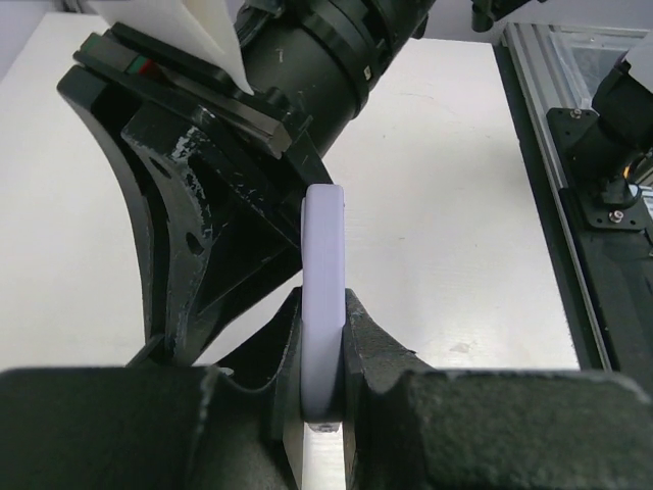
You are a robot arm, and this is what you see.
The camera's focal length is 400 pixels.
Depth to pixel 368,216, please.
Around 0.461 meters
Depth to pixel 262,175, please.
Around 0.130 meters
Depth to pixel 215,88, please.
Around 0.106 meters
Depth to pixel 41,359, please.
Around 0.363 meters
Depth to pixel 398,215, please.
Around 0.463 meters
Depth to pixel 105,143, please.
Around 0.125 meters
